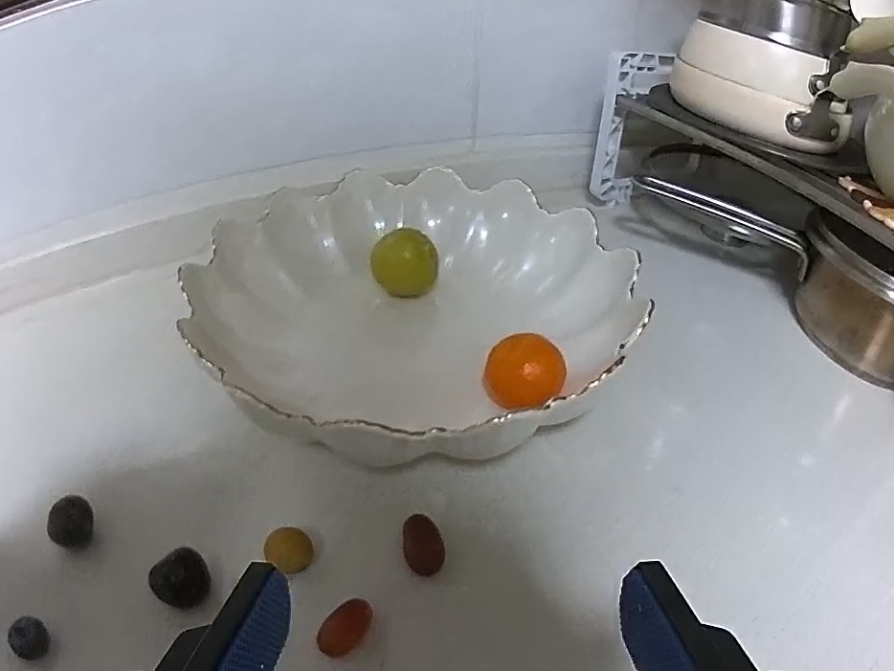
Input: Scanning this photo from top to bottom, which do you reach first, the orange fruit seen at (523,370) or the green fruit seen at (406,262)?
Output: the green fruit
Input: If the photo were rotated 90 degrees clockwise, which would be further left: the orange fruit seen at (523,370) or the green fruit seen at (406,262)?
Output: the orange fruit
